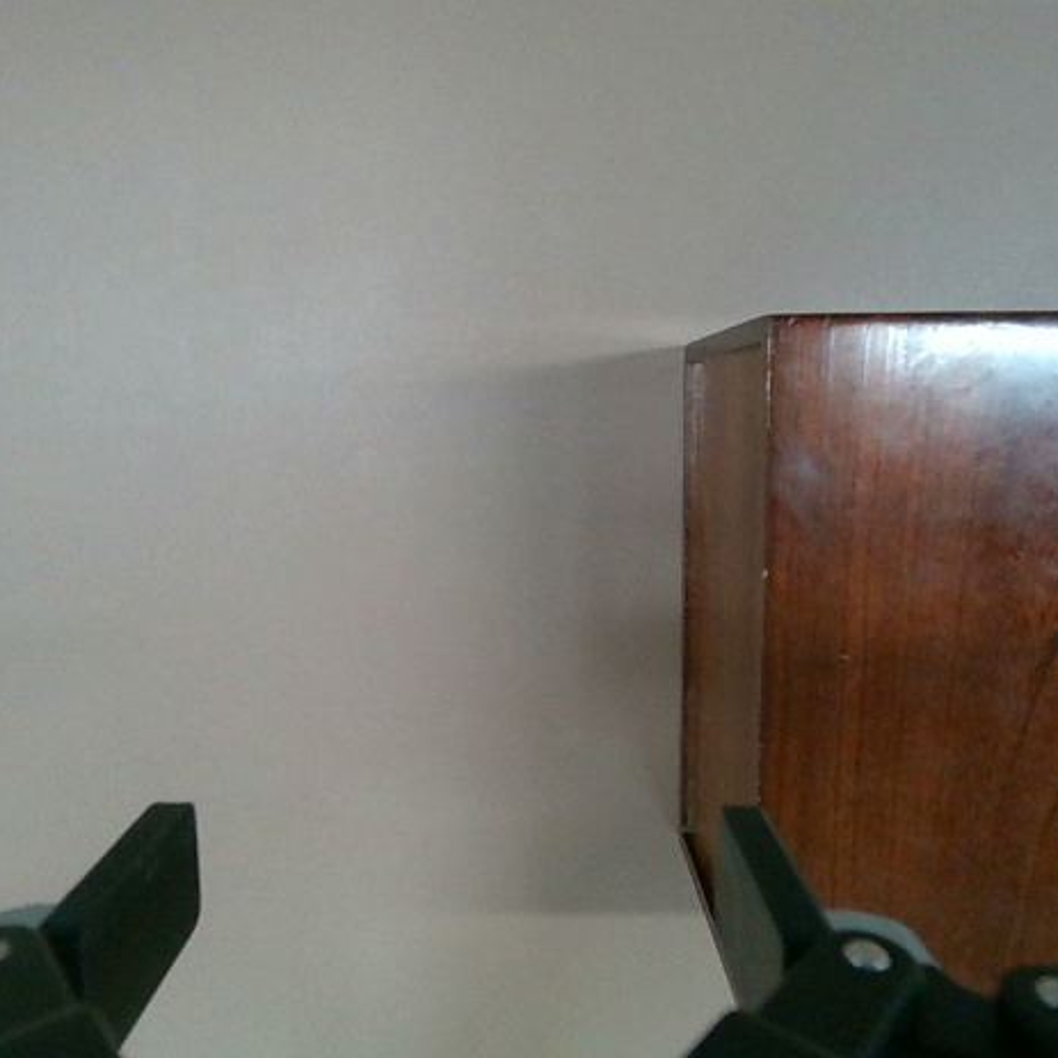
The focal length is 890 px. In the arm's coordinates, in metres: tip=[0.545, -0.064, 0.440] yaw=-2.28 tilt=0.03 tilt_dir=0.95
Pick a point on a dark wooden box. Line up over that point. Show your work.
Dark wooden box: at (958, 590)
Going straight down, the gripper lands at: (514, 551)
Gap right in the image ~ 0.203 m
Gap up in the image ~ 0.006 m, after correcting for the viewing angle (in raw pixels, the point is below the landing spot)
Image right, in the arm's axes = (cos(yaw), sin(yaw)) = (cos(-2.28), sin(-2.28)) = (-0.651, -0.759)
Image up, in the arm's axes = (-sin(yaw), cos(yaw)) = (0.759, -0.651)
Move = gap right * image right + gap up * image up = 0.203 * (-0.651, -0.759) + 0.006 * (0.759, -0.651) = (-0.128, -0.158) m
Target = tip + move = (0.545, -0.064) + (-0.128, -0.158) = (0.417, -0.222) m
Length of the move = sqrt((-0.128)**2 + (-0.158)**2) = 0.203 m
Already lined up (within 0.02 m)? 0.203 >= 0.02, so no
